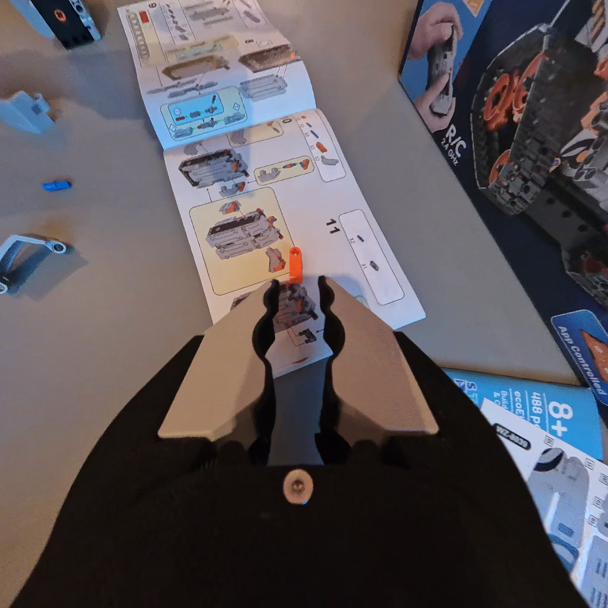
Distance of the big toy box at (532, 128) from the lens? About 5.3 in
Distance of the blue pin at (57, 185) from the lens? About 7.3 in
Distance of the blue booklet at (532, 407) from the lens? About 5.8 in
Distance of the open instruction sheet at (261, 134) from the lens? About 7.8 in
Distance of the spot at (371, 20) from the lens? About 9.7 in
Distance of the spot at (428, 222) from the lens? About 7.3 in
